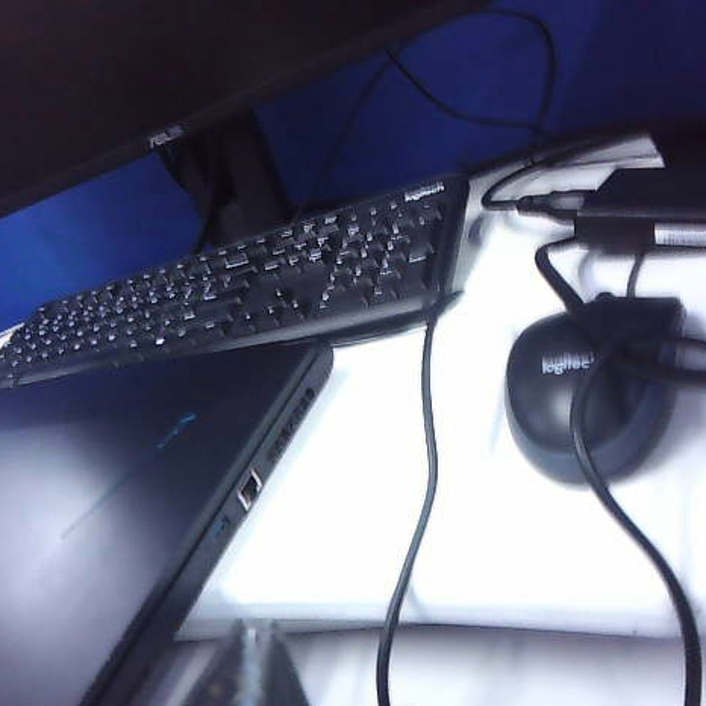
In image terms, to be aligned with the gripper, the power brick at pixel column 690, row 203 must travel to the left.
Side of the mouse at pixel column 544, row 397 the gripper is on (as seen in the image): left
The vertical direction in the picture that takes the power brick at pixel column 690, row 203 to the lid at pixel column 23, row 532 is down.
